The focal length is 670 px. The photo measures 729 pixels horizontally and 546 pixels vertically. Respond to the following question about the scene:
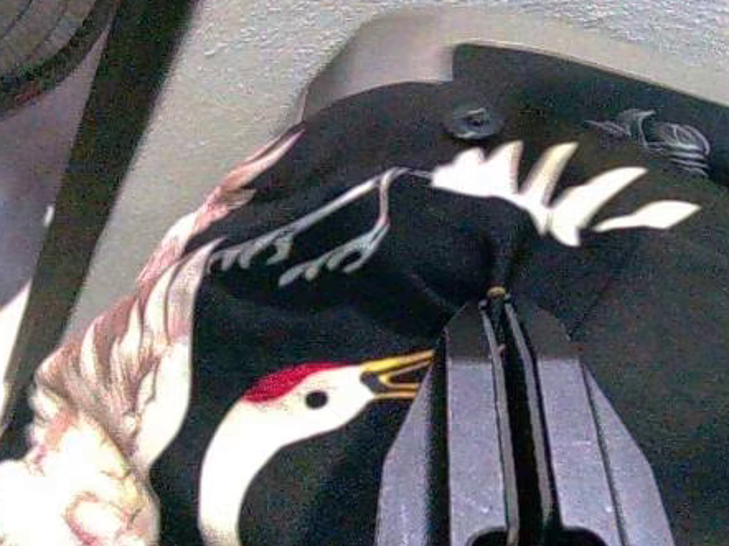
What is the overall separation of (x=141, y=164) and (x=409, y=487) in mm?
403

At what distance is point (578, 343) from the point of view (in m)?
0.115

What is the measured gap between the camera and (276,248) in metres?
0.134

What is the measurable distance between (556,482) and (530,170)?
7.6cm

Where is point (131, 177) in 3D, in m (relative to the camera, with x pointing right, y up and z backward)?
(-0.151, 0.063, -0.445)

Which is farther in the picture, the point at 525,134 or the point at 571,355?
the point at 525,134

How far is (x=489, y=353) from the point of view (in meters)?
0.090

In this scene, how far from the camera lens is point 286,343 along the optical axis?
125 millimetres

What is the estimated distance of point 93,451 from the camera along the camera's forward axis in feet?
0.448

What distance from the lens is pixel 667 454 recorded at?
107 millimetres

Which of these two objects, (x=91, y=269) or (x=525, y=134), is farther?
(x=91, y=269)

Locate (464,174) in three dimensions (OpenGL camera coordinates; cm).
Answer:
(2.0, 2.0, -13.3)

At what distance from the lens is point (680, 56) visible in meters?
0.362

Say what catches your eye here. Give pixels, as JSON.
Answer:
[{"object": "black garment", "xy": [442, 320]}]

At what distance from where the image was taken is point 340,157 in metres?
0.145

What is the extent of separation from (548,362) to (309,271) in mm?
57

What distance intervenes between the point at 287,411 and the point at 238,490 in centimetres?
1.5

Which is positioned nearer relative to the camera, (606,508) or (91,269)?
(606,508)
